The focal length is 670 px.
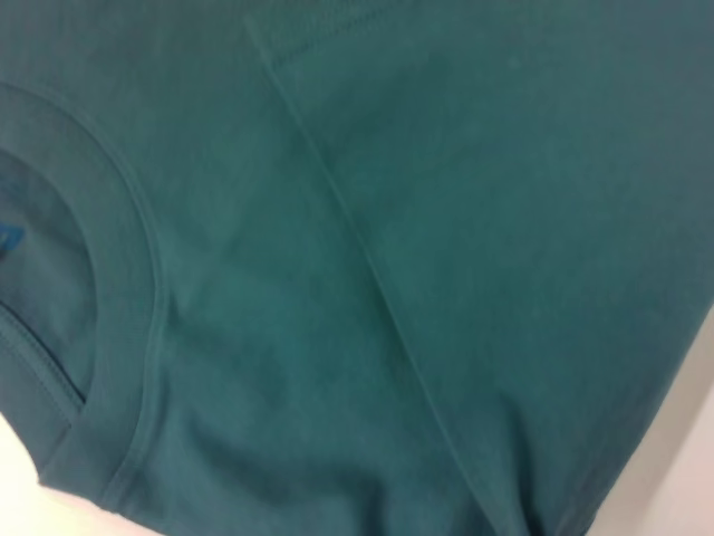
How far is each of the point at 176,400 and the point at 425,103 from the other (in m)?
0.134

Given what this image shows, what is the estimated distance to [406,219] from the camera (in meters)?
0.229

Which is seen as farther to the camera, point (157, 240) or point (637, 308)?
point (157, 240)

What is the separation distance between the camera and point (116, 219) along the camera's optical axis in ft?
0.817

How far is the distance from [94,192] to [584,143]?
174mm

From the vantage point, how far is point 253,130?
242 millimetres

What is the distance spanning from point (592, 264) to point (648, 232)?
1.9 centimetres

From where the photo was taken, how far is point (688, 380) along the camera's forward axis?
0.209 meters

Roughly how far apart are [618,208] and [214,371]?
0.475ft

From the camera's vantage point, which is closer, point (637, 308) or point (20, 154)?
point (637, 308)

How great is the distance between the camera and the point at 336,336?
0.747ft

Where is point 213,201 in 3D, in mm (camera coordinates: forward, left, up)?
(242, 54, 25)

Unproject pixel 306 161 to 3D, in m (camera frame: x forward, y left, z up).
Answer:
(0.237, 0.020, 0.038)

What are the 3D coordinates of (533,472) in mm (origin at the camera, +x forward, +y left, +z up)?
(211, -53, -63)

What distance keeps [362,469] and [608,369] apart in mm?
84

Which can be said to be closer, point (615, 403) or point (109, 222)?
point (615, 403)

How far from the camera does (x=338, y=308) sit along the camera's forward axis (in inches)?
9.00

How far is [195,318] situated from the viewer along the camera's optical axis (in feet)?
0.784

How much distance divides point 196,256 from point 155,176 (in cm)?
3.4

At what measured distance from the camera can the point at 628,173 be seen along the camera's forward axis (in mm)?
216

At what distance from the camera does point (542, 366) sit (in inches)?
8.44
